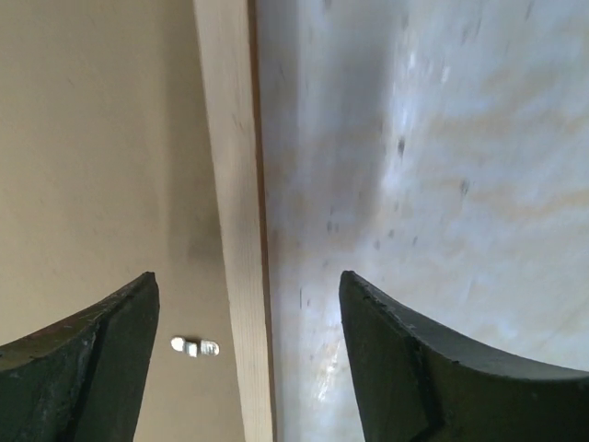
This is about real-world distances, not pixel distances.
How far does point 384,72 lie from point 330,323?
0.371ft

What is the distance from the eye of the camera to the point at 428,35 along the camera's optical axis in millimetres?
129

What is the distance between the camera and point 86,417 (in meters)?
0.076

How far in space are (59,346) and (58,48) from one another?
108mm

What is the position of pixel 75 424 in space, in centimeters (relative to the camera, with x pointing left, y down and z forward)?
(4.2, 3.9, 7.1)

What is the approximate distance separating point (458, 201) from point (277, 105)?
0.078m

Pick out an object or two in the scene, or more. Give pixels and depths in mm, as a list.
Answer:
- clip (196,347): 200 mm

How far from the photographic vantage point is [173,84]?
0.136 meters

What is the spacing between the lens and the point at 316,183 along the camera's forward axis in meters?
0.155

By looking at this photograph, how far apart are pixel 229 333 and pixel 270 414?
0.062 m

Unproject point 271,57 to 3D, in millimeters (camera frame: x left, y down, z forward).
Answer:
(8, -54, 132)

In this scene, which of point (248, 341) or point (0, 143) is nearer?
point (0, 143)

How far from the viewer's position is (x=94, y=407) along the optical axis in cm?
8.0

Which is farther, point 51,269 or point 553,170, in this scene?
point 51,269

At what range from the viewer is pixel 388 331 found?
3.68 inches

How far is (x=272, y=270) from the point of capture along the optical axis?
176 millimetres

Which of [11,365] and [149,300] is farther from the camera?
[149,300]

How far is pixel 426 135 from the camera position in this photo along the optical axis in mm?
145
